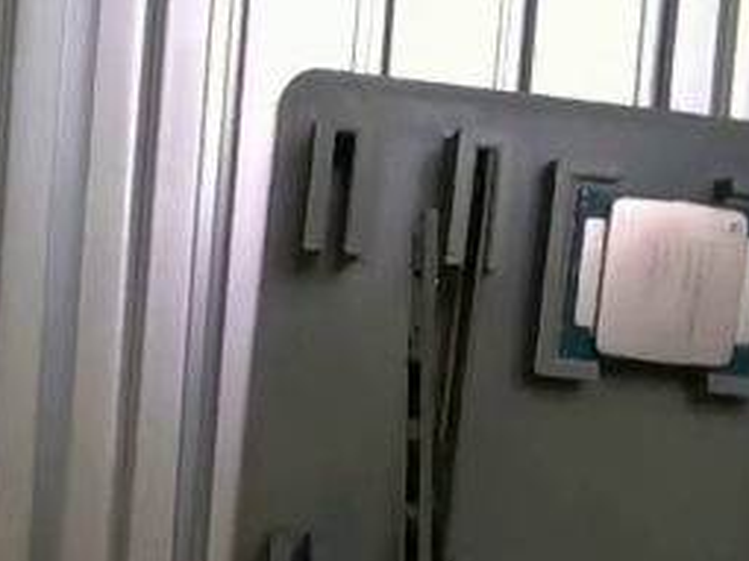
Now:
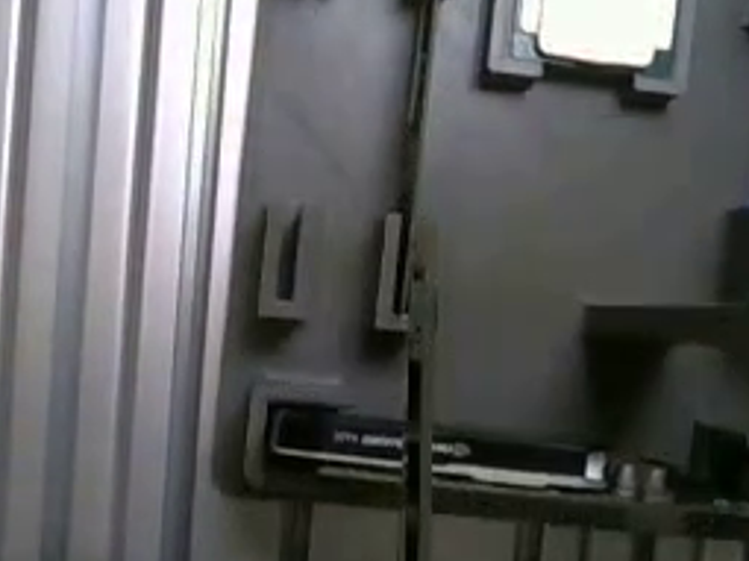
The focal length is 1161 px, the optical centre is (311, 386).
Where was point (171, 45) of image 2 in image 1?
[158, 330]
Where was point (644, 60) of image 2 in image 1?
[721, 358]
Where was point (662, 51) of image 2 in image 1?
[741, 346]
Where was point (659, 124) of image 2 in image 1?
[735, 425]
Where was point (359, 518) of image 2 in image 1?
out of view
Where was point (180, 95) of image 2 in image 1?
[169, 389]
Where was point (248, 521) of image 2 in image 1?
out of view
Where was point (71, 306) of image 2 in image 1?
out of view
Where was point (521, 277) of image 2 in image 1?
out of view
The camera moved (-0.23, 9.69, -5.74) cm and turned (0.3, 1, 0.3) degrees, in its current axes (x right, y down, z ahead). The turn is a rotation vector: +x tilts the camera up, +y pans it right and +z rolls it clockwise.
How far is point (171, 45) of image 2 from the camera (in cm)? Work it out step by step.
In image 1: (158, 330)
Lens distortion: small
Corrected for the turn = (158, 330) rotated by (-0.3, -1, -0.3) degrees = (137, 337)
Parallax in y = 337 - 45 = 292 px
Pixels from centre = 337 - 386 = -49 px
Depth = (focal length · move down - pixels from centre · move ahead) / parallax = (1161 · 9.69 - (-49) · (-5.74)) / 292 = (11250.09 - 281.26) / 292 = 10968.83 / 292 = 37.6 cm
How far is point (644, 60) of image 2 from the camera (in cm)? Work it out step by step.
In image 1: (721, 358)
Lens distortion: small
Corrected for the turn = (721, 358) rotated by (-0.3, -1, -0.3) degrees = (698, 362)
Parallax in y = 362 - 60 = 302 px
Pixels from centre = 362 - 386 = -24 px
Depth = (focal length · move down - pixels from centre · move ahead) / parallax = (1161 · 9.69 - (-24) · (-5.74)) / 302 = (11250.09 - 137.76) / 302 = 11112.33 / 302 = 36.8 cm
